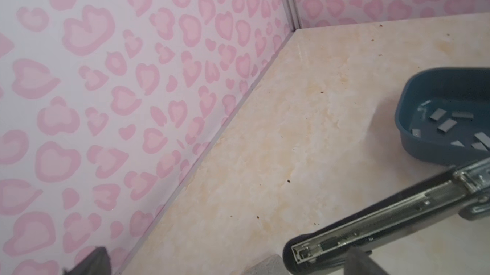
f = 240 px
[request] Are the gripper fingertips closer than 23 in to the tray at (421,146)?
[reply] Yes.
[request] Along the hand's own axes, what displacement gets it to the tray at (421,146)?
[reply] 12.0 in right, 4.4 in down and 9.9 in forward.
